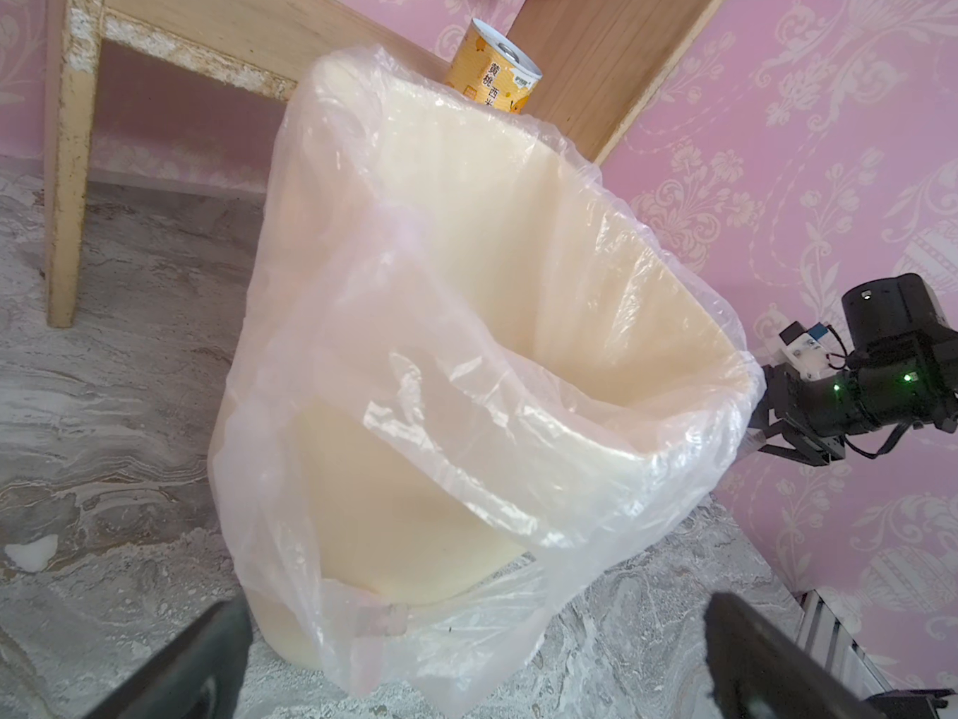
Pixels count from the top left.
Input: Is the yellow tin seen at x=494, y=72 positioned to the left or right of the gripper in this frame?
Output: Right
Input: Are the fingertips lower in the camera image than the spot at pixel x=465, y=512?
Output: Yes
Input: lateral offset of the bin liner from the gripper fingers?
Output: Right 0.4 cm
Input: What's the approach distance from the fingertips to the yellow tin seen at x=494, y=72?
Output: Approximately 38.7 cm
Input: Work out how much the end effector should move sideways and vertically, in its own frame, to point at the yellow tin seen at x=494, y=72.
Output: Right 1.4 cm and up 10.2 cm
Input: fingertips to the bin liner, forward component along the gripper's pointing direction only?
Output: Approximately 4.2 cm
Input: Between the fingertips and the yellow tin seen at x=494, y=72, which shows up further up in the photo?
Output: The yellow tin seen at x=494, y=72
